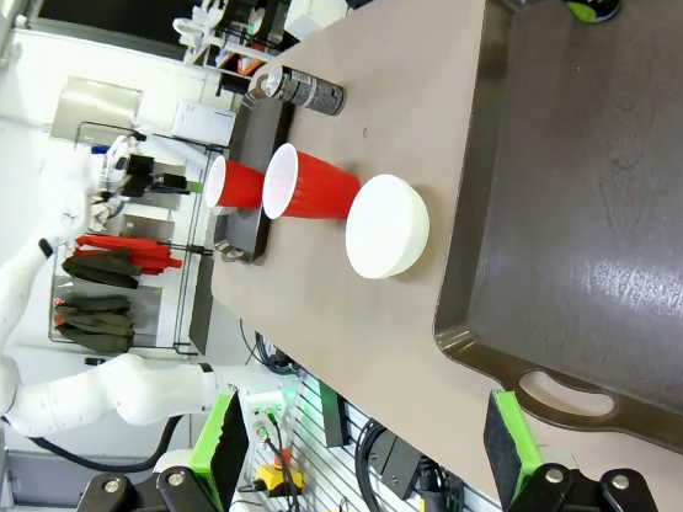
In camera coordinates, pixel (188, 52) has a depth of 3.126 m.
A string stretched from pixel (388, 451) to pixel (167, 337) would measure 4.055 m.
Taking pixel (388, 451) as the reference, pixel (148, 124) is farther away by 2.757 m.
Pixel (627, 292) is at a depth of 0.278 m.
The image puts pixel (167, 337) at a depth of 4.248 m.
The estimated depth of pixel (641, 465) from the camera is 0.241 m.
